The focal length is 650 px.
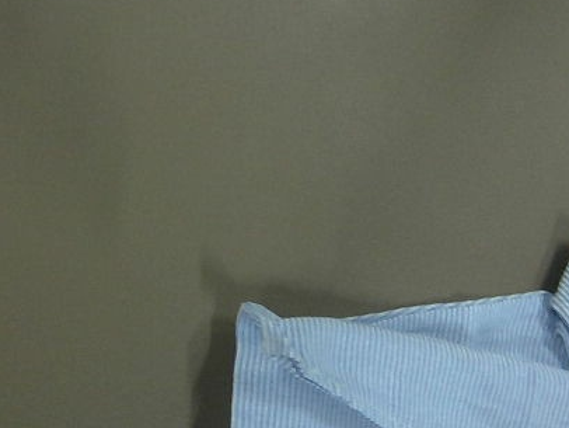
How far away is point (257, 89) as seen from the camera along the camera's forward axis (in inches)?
11.30

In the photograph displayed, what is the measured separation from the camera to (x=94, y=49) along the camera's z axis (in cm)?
26.2

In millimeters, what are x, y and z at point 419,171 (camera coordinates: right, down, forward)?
(63, -20, 313)

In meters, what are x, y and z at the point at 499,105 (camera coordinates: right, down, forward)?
(0.106, -0.054, 0.334)

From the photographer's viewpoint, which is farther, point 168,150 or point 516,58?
point 516,58

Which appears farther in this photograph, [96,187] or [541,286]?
[541,286]

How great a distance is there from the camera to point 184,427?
0.862 ft

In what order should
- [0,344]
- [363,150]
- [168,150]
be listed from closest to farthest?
[0,344]
[168,150]
[363,150]

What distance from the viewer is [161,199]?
267 millimetres

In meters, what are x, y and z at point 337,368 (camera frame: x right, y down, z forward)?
(0.021, 0.063, 0.274)

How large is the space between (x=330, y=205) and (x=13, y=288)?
0.138 metres

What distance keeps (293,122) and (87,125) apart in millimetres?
91

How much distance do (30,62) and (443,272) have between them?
8.08 inches

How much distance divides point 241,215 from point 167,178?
0.036 m

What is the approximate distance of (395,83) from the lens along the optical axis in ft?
1.028

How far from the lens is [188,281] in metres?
0.269

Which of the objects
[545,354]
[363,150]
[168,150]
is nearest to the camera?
[168,150]

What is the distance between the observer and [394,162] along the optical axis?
309mm

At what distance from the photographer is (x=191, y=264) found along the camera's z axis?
0.884ft

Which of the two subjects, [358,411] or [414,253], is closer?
[358,411]

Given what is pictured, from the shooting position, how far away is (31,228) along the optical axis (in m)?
0.247

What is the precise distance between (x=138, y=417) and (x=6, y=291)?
2.81 inches

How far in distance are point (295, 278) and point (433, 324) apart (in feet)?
0.222
